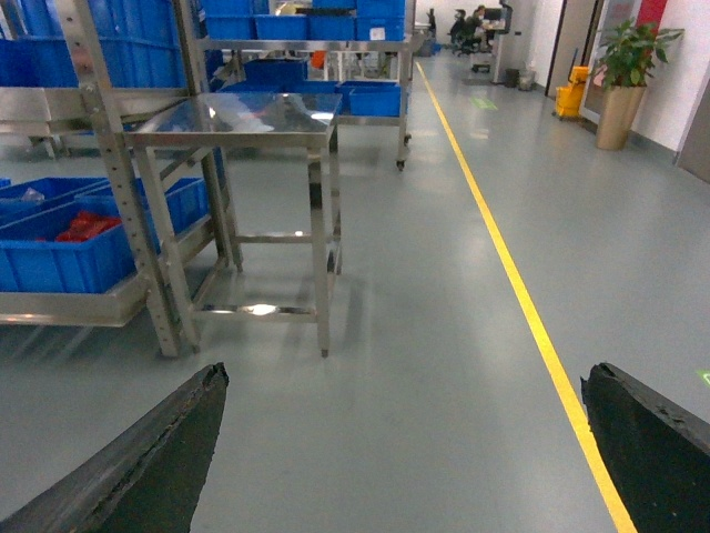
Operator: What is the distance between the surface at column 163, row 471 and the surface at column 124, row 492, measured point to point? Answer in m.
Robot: 0.01
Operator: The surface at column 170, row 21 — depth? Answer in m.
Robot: 1.60
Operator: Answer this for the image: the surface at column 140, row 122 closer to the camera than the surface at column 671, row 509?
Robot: no
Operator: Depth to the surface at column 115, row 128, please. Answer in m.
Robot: 1.14
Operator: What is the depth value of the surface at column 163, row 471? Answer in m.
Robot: 0.07
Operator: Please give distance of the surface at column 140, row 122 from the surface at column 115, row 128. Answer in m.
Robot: 0.17
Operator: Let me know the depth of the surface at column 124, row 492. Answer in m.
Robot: 0.06
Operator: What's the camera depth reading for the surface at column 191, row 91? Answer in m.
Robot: 1.67
